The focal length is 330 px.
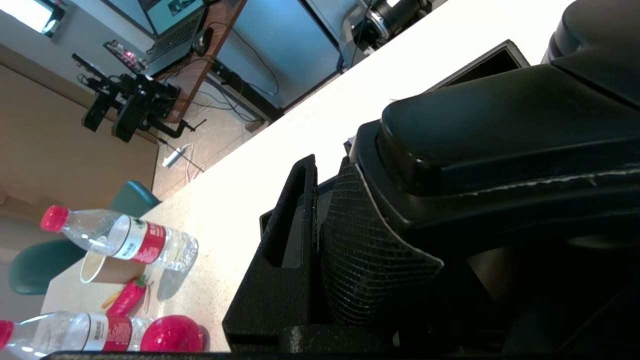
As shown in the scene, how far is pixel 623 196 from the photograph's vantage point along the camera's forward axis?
4.9 centimetres

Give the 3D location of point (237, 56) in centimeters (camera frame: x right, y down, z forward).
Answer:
(-41.5, -64.7, 162.8)

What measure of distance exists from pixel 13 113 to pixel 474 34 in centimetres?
267.6

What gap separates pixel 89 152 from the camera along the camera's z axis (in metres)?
2.33

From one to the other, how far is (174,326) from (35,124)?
2.43m

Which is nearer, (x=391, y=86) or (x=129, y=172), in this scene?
(x=391, y=86)

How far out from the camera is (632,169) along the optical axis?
0.161 feet

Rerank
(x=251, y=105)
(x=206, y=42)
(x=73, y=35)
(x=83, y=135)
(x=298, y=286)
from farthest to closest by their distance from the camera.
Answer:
(x=73, y=35) > (x=83, y=135) > (x=251, y=105) > (x=206, y=42) > (x=298, y=286)

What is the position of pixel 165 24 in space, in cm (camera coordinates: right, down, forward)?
(-61.4, -63.3, 127.1)

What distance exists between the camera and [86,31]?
2.91 m

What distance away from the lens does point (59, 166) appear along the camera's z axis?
2.10m

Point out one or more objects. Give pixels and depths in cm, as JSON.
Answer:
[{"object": "paper cup", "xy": [100, 267], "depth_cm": 53.4}, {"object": "red packet", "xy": [125, 298], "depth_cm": 56.7}]

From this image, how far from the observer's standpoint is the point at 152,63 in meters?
1.25

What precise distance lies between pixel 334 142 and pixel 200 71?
742 mm

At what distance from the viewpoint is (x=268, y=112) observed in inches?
61.23

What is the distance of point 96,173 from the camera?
2.30 m

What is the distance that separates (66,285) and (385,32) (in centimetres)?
119.6

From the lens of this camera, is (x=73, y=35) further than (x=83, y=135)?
Yes
